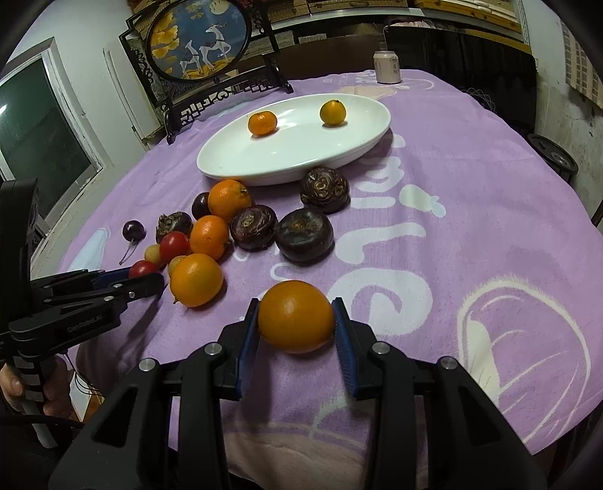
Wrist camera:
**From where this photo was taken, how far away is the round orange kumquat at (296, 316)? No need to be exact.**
0.10 m

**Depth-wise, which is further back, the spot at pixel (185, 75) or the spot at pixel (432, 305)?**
The spot at pixel (185, 75)

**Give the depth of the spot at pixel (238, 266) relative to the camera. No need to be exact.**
0.18 m

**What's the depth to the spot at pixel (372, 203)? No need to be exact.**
0.18 m

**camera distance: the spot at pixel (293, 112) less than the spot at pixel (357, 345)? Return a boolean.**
False

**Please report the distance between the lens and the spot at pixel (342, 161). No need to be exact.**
0.20 m

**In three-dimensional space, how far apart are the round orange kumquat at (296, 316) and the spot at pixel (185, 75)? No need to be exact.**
0.71 m

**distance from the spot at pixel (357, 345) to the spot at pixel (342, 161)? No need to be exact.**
0.16 m

